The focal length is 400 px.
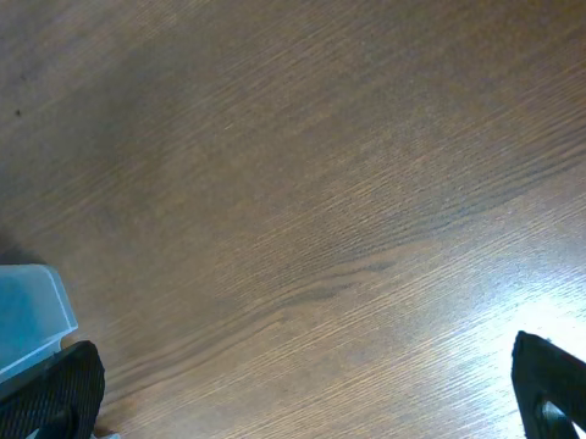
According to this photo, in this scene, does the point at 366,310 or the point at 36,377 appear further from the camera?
the point at 366,310

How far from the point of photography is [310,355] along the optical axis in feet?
1.103

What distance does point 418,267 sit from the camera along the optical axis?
12.81 inches

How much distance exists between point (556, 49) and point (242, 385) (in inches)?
14.86

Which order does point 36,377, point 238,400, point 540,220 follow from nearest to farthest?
point 36,377 → point 540,220 → point 238,400

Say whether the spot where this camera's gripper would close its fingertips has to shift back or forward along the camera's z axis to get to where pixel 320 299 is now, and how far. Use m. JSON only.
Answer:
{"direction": "forward", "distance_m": 0.240}

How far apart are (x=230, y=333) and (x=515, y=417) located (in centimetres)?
28.4

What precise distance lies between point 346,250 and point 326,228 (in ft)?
0.080

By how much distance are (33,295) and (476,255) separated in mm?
372

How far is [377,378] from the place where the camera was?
13.00 inches

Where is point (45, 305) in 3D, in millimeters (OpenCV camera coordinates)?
(-216, 75, 342)

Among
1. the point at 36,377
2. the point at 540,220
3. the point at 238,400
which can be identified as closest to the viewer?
the point at 36,377

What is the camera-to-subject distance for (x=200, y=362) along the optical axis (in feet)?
1.138

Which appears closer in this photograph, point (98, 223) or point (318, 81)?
point (318, 81)

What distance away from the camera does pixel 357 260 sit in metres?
0.331

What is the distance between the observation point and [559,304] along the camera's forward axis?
1.028 feet

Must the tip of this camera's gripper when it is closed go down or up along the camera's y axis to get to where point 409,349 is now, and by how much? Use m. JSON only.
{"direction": "down", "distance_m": 0.073}

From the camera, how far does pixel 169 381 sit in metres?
0.351

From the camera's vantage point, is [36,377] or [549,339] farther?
[549,339]

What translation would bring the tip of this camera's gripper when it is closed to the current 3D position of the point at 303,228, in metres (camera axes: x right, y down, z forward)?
(0.010, -0.027, 0.241)

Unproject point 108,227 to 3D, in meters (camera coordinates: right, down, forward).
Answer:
(-0.167, 0.007, 0.355)

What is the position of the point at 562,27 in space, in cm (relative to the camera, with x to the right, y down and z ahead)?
(21.2, -15.2, 31.1)

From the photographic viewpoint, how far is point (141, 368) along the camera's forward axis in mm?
353

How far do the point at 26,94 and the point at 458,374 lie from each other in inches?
17.96

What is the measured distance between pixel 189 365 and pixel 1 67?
0.328 m

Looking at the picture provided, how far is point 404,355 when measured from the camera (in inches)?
12.89

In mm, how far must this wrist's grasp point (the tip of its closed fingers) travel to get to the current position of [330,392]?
267
